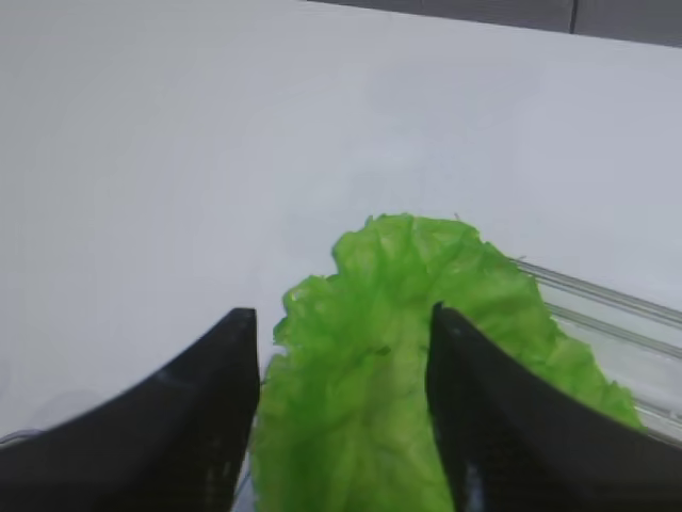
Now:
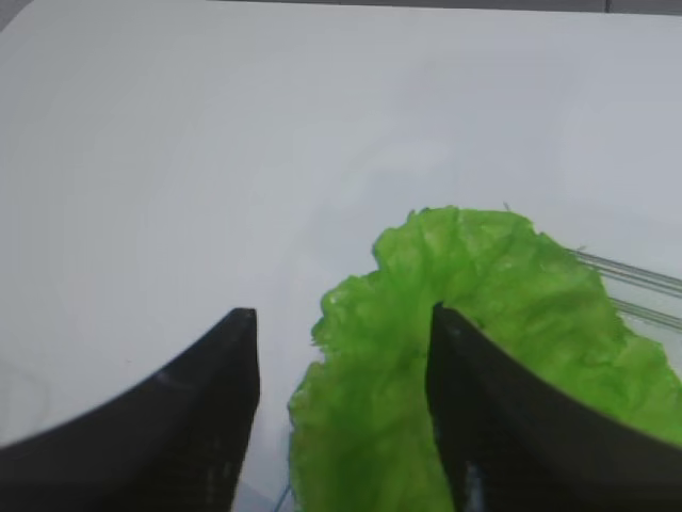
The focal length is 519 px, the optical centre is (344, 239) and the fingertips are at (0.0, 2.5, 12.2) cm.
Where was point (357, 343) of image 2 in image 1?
[316, 339]
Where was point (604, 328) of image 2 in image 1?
[538, 330]
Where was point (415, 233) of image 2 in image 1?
[372, 237]
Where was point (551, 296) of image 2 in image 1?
[493, 300]
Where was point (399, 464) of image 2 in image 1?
[349, 454]
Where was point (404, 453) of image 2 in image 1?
[354, 444]
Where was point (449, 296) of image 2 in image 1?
[402, 297]
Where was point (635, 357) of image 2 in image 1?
[566, 357]
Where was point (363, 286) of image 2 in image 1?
[323, 285]
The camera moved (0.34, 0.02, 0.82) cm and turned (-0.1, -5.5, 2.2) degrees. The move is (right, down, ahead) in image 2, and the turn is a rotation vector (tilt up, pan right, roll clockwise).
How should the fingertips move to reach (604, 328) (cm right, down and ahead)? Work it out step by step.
Same point in image 1: (538, 330)
Lens distortion: small
With the camera's turn undone = (538, 330) rotated by (0.1, 5.5, -2.2) degrees = (601, 324)
Disparity in y = 324 - 328 = -4 px, too small to triangulate
Depth by eye ≈ 16.2 cm
Right of the camera = (x - centre x) * depth / focal length = (604 - 344) * 16.2 / 519 = 8.1 cm
Down from the camera = (y - centre y) * depth / focal length = (328 - 239) * 16.2 / 519 = 2.8 cm
Offset = (right, down, depth) - fingertips = (8.1, 2.8, 16.2) - (0.0, 2.5, 12.2) = (8.1, 0.3, 4.0) cm
Would the fingertips close on that exact spot? no
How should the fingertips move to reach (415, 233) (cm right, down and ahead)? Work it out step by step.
Same point in image 1: (372, 237)
Lens distortion: small
With the camera's turn undone = (372, 237) rotated by (0.1, 5.5, -2.2) degrees = (422, 234)
Disparity in x = 422 - 415 = 7 px, too small to triangulate
Depth by eye ≈ 14.6 cm
Right of the camera = (x - centre x) * depth / focal length = (415 - 344) * 14.6 / 519 = 2.0 cm
Down from the camera = (y - centre y) * depth / focal length = (233 - 239) * 14.6 / 519 = -0.2 cm
Offset = (right, down, depth) - fingertips = (2.0, -0.2, 14.6) - (0.0, 2.5, 12.2) = (2.0, -2.7, 2.4) cm
Would the fingertips close on that exact spot? no
